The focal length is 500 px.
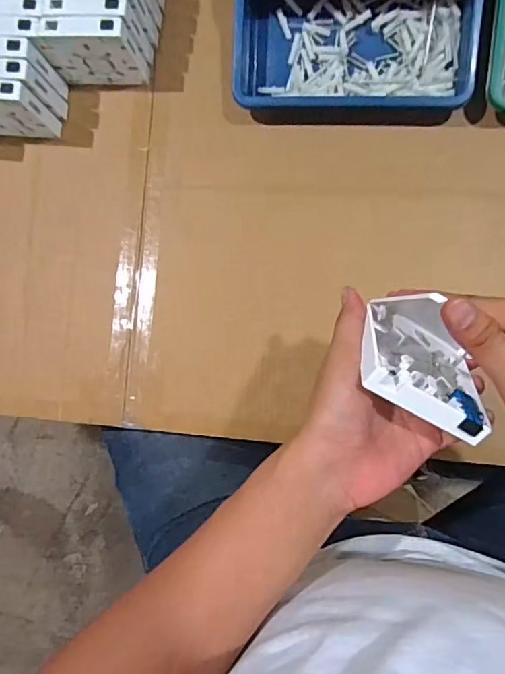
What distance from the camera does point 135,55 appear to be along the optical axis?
524 millimetres

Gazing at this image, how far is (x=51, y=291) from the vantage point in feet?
1.882

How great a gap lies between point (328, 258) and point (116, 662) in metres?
0.446

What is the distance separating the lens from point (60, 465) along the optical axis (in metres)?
1.337

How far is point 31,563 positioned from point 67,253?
3.665ft

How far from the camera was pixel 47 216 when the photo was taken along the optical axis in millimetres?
580

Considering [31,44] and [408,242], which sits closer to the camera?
[31,44]

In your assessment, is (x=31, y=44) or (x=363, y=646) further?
(x=31, y=44)

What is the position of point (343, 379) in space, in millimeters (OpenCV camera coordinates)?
(57, 26, 314)

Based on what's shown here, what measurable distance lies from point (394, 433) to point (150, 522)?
1.022 ft

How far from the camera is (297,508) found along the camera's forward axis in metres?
0.310

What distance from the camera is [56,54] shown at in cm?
52.7

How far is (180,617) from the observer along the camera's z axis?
31.6 cm

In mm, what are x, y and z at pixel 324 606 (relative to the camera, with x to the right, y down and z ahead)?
(46, 172, 320)

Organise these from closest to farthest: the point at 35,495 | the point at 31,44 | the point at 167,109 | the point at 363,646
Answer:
1. the point at 363,646
2. the point at 31,44
3. the point at 167,109
4. the point at 35,495

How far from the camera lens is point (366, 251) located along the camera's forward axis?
1.948 ft

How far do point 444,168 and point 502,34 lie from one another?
132mm

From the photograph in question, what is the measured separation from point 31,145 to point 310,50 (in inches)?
13.17

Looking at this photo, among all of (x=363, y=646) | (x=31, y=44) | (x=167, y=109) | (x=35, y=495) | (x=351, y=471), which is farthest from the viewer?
(x=35, y=495)

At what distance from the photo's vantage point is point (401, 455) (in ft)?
1.090

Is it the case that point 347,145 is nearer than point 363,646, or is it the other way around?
point 363,646

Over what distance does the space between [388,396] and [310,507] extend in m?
0.084

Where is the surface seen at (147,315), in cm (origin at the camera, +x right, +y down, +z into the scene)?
(-11.7, -2.4, 55.7)
